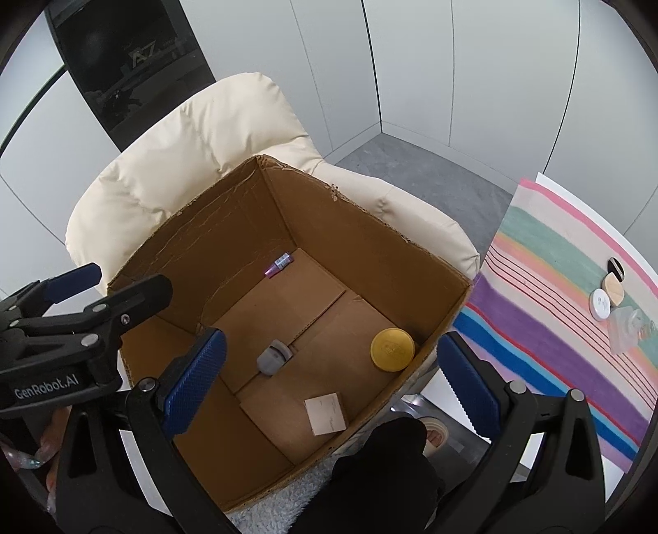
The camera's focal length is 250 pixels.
Can you tell if pixel (228, 143) is closer to the camera than pixel (415, 237)? Answer yes or no.
no
Can you tell if pixel (457, 166) is closer to the camera than pixel (305, 300)? Answer yes or no.
no
Can you tell if pixel (341, 134) is closer to the camera than pixel (377, 179)? Answer yes or no.
no
please estimate depth for pixel (236, 250)
around 37.9 centimetres
how far is pixel (236, 250) from pixel (228, 143) in real life
around 19.9 centimetres
Between pixel (377, 179) and pixel (415, 237), what's the distance?
around 11.2 centimetres
So how far is pixel (341, 134) from pixel (457, 166)?
around 59.0 centimetres
